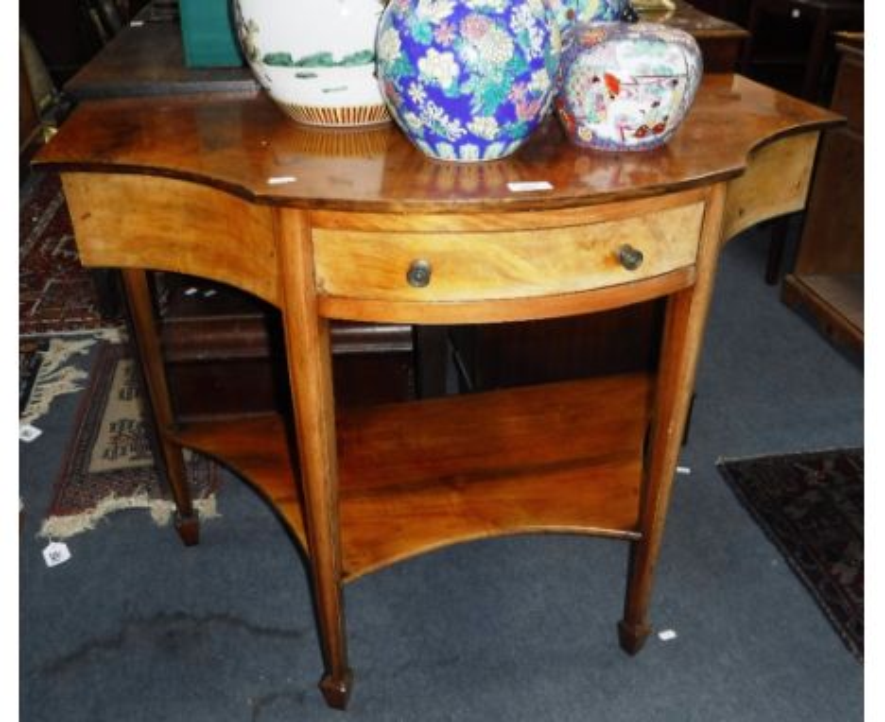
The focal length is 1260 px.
What's the z-distance of the tapered table leg at pixel (316, 445) from the camera (feet)?
Answer:
5.4
I want to know how far the drawer front at pixel (503, 259) is from the camera. I need it in feet.
Answer:
4.8
The spot at pixel (220, 244) and the spot at pixel (483, 481): which one is nearer to the camera?
Answer:
spot at pixel (220, 244)
which is nearer, the lower shelf at pixel (460, 465) or the spot at pixel (235, 227)
Answer:
spot at pixel (235, 227)
